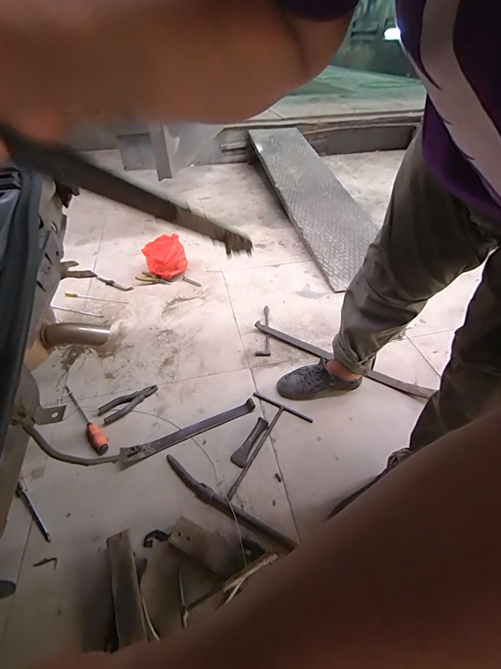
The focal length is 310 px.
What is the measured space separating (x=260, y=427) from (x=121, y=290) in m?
0.89

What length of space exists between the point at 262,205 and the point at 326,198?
39.8 cm

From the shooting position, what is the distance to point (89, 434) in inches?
33.00

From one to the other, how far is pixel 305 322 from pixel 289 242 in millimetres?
610

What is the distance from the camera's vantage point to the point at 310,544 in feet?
0.49

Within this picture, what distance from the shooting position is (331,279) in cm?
136.4

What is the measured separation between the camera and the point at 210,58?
0.21 m

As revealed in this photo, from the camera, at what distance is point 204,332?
1.16 meters

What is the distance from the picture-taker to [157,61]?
191 millimetres

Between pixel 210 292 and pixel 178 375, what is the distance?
0.45 meters

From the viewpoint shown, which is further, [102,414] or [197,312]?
[197,312]

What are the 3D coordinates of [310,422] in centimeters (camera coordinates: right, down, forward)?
(17.2, 25.2, 88.0)

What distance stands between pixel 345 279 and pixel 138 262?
3.065 feet

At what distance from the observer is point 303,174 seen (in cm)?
197.7

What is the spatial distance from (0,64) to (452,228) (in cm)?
61.4

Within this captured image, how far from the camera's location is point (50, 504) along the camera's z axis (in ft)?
2.38

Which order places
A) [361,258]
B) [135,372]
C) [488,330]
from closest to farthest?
[488,330] → [135,372] → [361,258]

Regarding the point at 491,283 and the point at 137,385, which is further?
the point at 137,385

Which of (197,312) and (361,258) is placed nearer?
(197,312)

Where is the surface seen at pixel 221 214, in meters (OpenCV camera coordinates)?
(-0.179, -0.744, 1.910)

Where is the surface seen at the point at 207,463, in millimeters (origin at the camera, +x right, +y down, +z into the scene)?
(-111, 334, 798)

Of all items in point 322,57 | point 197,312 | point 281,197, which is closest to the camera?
point 322,57

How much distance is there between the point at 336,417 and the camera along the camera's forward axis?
2.949 feet
